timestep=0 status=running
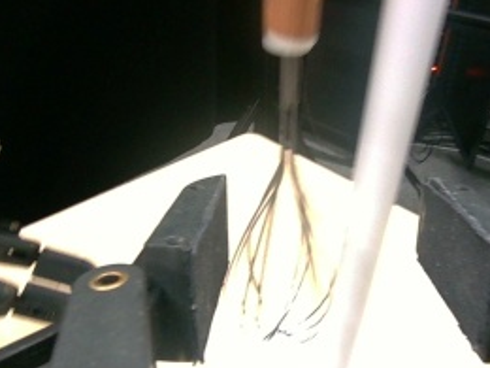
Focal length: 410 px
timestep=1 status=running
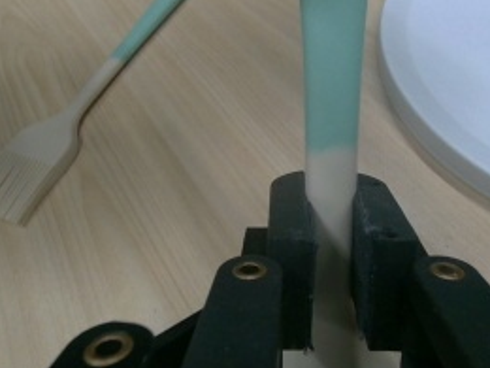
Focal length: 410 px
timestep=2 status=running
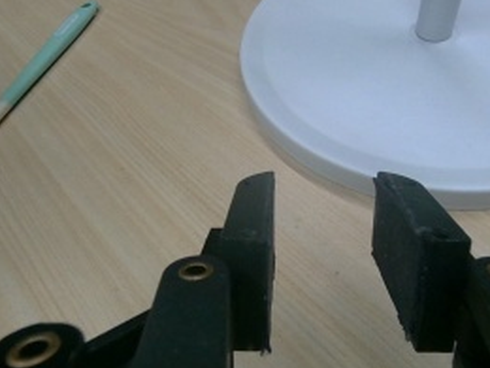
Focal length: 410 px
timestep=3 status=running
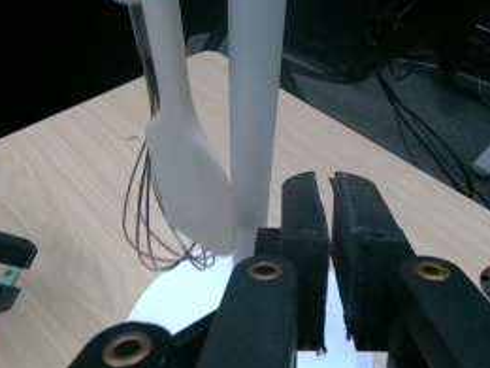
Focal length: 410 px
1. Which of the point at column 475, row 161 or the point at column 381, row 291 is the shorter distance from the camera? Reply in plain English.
The point at column 381, row 291 is the nearer one.
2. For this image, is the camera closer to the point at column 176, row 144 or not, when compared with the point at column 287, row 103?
Yes
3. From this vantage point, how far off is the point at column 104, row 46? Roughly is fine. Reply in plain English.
Somewhere near 1.4 metres.
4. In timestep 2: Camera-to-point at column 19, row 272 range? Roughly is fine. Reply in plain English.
It's 0.2 metres away.
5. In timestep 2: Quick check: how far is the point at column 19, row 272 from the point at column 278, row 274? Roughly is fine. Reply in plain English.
roughly 0.1 metres
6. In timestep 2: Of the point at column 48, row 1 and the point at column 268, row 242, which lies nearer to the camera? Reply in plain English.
The point at column 268, row 242 is closer.
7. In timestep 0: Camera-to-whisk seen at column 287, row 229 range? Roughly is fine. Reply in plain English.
Around 0.5 metres.
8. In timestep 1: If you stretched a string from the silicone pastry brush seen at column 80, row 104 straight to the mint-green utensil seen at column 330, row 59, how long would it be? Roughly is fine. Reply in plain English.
Roughly 0.2 metres in a straight line.
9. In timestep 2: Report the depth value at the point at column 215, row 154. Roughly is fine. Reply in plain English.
I'd say 0.2 metres.
